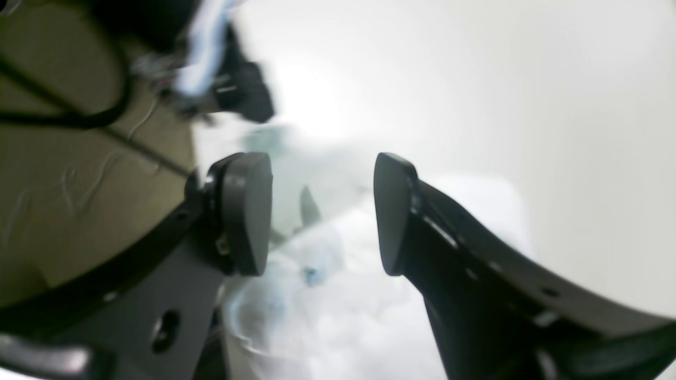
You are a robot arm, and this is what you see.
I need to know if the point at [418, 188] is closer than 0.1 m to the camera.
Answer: yes
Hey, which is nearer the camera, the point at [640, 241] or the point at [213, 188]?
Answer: the point at [213, 188]
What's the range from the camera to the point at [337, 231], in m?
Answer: approx. 0.273 m
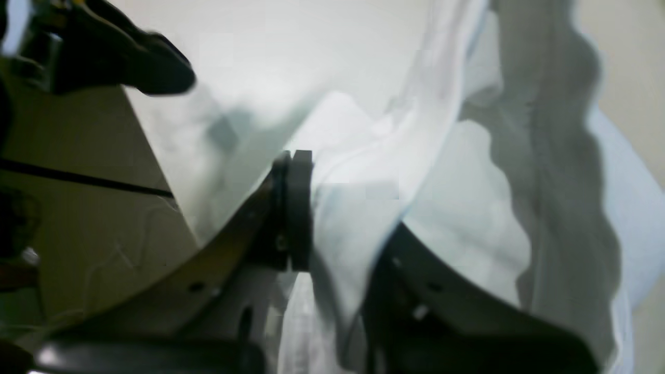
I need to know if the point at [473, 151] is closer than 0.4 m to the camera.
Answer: yes
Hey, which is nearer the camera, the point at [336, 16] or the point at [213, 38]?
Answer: the point at [336, 16]
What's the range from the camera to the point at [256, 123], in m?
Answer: approx. 0.276 m
